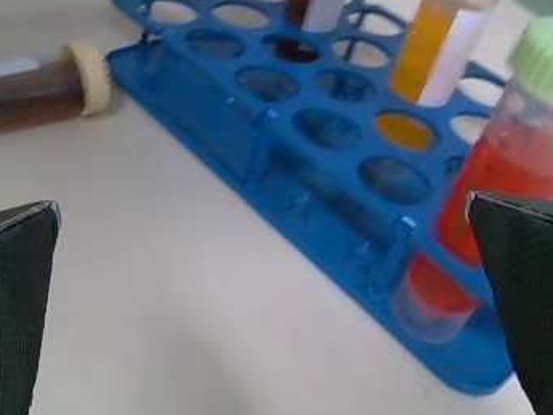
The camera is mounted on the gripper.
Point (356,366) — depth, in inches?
About 9.1 in.
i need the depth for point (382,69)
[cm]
Roughly 30.4 cm.
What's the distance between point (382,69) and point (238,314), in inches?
I get 5.5 in.
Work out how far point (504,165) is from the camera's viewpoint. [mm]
Close to 195 mm.
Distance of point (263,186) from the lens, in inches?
That's 11.0 in.
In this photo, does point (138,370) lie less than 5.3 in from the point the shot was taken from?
no
